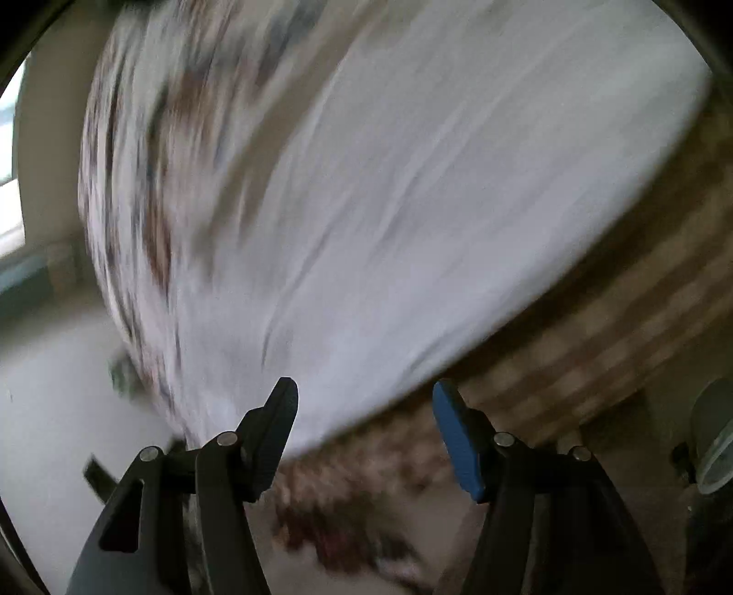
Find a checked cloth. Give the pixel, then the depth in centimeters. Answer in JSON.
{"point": [596, 348], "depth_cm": 9.1}

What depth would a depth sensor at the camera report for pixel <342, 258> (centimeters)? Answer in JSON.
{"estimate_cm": 13.8}

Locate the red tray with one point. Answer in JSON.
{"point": null}

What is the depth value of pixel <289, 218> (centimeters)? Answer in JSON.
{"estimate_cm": 14.6}

